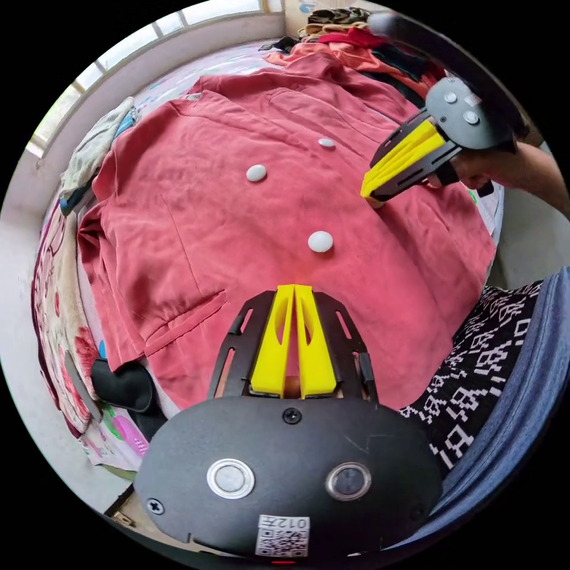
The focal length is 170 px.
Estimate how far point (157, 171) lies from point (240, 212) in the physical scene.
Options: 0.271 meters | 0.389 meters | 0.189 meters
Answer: 0.189 meters
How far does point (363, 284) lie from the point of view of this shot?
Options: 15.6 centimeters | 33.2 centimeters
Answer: 15.6 centimeters
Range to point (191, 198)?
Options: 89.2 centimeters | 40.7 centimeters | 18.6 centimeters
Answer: 18.6 centimeters
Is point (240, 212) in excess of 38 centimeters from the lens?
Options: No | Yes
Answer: No
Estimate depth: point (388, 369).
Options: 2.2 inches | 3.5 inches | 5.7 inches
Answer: 5.7 inches
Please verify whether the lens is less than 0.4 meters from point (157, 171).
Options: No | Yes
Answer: Yes
